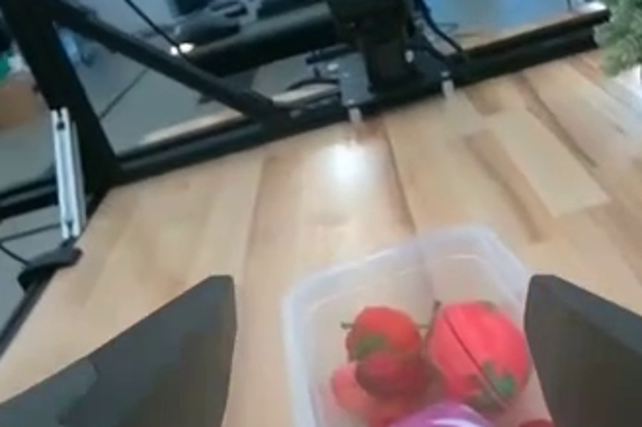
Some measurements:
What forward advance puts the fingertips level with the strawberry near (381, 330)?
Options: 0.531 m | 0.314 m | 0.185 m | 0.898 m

0.185 m

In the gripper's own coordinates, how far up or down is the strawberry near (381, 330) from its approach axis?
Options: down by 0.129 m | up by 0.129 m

down by 0.129 m

